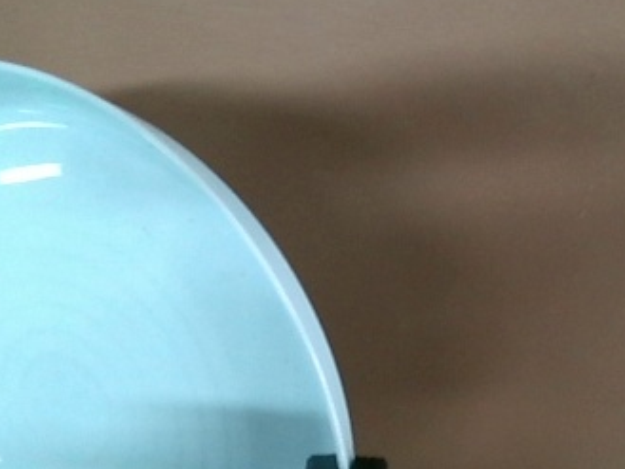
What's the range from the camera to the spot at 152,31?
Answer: 10.4 in
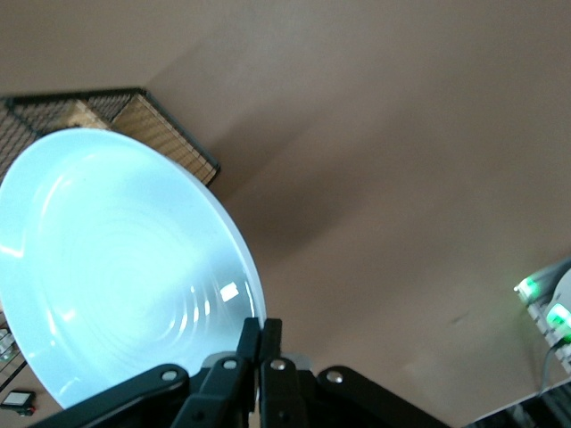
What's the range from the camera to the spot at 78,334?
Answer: 8.3 in
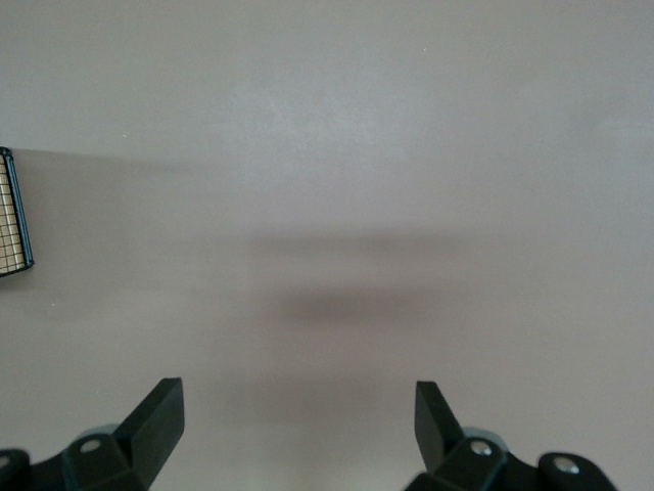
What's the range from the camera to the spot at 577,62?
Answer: 18.9 in
